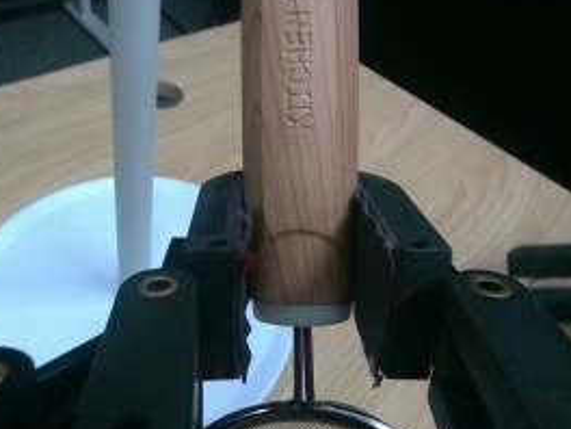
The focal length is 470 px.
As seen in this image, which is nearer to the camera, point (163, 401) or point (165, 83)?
point (163, 401)

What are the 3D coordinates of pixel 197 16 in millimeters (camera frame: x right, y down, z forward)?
(-331, -746, 1720)

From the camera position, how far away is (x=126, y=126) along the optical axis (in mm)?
219

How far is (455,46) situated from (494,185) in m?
0.585

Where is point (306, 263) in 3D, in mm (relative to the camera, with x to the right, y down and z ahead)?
(4, 9, 92)

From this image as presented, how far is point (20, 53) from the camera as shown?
1.345 m

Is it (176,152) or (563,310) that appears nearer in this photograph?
(563,310)

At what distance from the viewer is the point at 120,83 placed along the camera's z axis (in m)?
0.205

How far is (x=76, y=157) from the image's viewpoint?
368mm

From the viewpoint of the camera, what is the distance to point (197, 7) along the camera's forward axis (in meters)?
1.765

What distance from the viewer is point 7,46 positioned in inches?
53.31

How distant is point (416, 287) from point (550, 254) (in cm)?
28.6

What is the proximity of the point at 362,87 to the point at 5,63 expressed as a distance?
1.220 meters

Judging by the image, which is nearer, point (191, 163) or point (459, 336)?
point (459, 336)

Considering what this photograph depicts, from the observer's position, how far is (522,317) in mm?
68

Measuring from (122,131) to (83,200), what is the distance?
0.137 m

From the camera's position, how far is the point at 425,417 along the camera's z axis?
29.0 centimetres
